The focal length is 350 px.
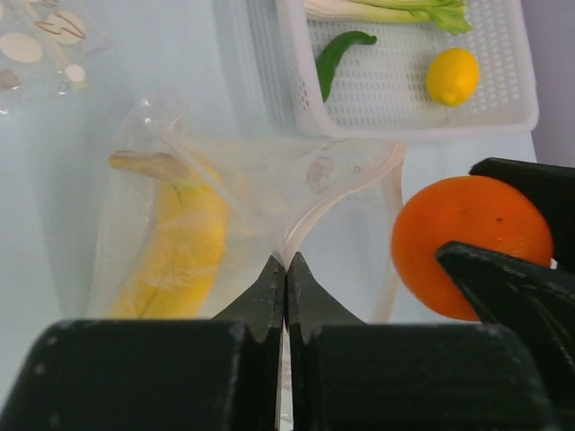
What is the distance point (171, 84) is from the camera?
1.189 feet

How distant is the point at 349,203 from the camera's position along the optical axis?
44.2cm

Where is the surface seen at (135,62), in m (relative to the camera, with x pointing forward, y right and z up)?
(0.349, -0.156, 0.156)

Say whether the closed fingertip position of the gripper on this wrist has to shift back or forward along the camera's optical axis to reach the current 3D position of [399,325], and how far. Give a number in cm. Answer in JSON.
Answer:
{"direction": "back", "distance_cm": 11.5}

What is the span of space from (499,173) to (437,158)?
339 mm

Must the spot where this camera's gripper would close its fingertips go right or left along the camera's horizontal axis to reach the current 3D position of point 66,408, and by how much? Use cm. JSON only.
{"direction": "left", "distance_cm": 1.7}

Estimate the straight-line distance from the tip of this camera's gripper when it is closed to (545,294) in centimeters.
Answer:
9.9

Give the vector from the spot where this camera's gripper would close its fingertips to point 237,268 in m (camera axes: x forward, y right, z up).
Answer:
(0.212, -0.053, -0.033)

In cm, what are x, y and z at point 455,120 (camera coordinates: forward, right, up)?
(52.9, 25.0, 14.8)

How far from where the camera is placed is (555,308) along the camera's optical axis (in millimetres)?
129

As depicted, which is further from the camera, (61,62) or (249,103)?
(249,103)

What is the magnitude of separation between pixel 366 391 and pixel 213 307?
0.342 metres

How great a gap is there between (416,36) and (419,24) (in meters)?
0.020

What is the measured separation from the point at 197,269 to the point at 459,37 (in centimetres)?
50.5

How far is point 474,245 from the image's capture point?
0.147 metres

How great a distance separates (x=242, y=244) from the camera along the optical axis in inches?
14.20

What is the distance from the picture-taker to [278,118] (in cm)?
41.1

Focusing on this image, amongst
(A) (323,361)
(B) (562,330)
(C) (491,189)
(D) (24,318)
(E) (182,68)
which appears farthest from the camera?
(E) (182,68)

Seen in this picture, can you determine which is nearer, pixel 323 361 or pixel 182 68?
pixel 323 361

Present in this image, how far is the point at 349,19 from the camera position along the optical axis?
0.441m

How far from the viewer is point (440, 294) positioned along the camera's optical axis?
17.0cm

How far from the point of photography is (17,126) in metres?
0.302

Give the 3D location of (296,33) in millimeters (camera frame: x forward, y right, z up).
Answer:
(313, 5, 166)

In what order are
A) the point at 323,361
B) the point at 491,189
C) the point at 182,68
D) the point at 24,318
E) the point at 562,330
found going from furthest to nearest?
the point at 182,68 → the point at 24,318 → the point at 491,189 → the point at 562,330 → the point at 323,361

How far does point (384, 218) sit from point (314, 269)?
125 millimetres

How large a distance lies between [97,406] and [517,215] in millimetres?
178

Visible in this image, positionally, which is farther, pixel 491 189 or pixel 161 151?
pixel 161 151
